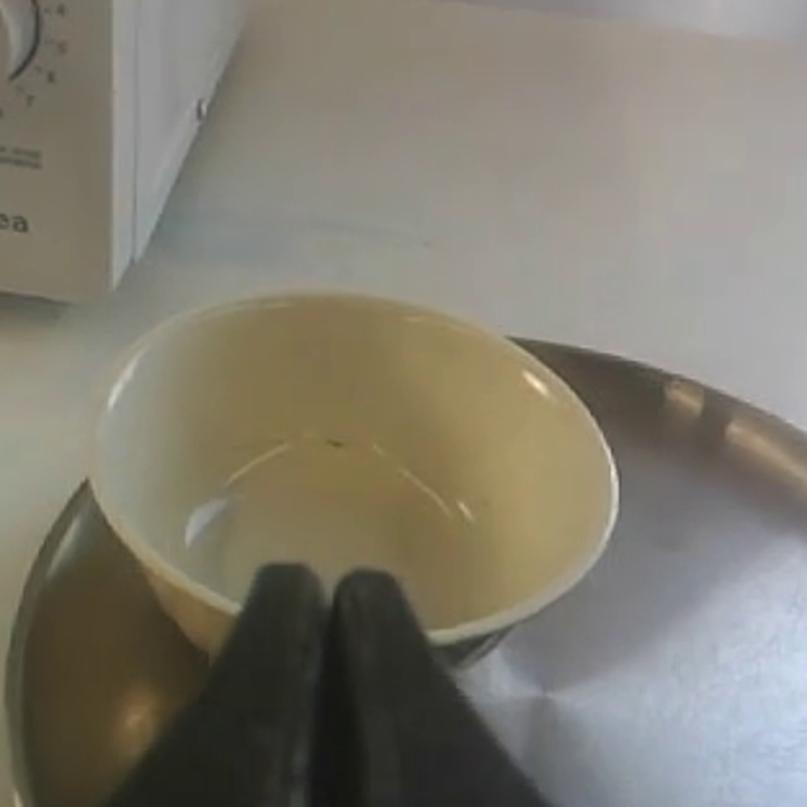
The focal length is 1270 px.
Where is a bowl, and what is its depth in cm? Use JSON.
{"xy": [336, 431], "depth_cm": 35.9}
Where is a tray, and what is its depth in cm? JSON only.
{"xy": [787, 707], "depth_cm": 30.9}
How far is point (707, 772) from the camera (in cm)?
29.2
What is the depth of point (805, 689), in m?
0.314
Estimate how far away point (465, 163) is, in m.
0.553
